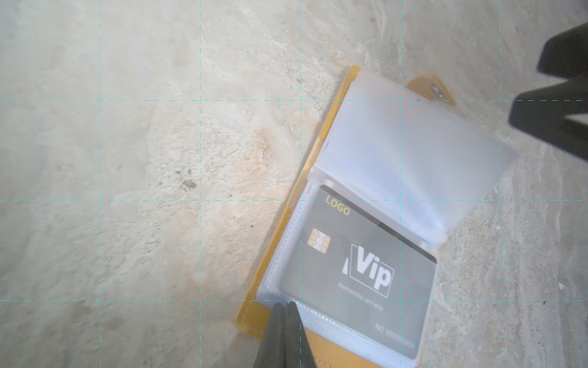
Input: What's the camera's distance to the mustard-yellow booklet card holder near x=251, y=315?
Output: Somewhere near 9.5 cm.
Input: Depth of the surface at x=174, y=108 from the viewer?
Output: The depth is 10.4 cm.
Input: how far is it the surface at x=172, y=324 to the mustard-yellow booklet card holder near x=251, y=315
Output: About 3.4 cm.
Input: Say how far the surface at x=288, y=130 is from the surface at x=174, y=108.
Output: Approximately 6.1 cm.
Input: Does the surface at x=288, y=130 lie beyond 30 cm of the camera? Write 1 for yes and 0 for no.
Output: 0
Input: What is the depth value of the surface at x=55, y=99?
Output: Somewhere near 9.0 cm.
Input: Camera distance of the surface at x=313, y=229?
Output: 10.4 cm or so.
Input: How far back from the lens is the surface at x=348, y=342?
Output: Close to 10.0 cm.
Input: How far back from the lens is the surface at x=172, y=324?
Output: 8.8 cm from the camera.
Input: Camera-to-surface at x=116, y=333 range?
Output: Roughly 8.2 cm.
